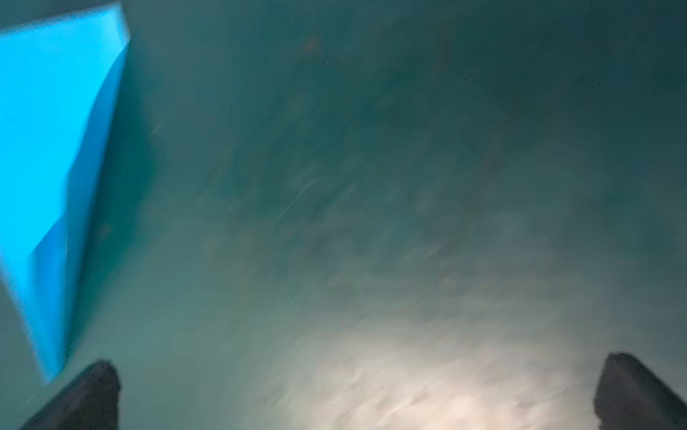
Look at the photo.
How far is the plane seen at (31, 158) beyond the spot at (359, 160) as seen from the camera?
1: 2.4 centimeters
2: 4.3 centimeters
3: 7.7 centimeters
2
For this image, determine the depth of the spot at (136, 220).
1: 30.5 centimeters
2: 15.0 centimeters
1
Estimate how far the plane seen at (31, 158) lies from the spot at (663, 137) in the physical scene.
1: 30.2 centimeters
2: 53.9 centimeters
1
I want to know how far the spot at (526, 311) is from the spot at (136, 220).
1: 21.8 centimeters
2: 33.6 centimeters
1
